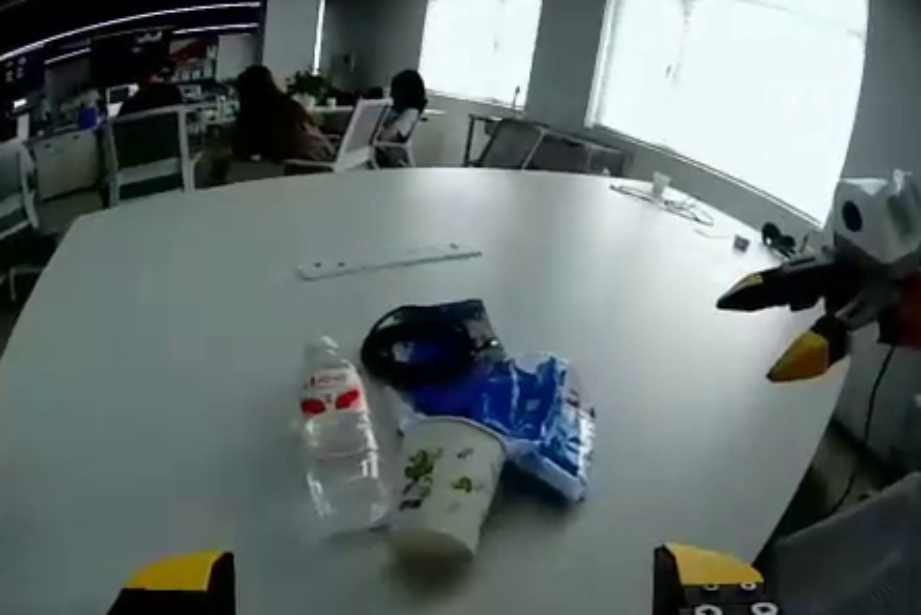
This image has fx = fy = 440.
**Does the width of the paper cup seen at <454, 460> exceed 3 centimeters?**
Yes.

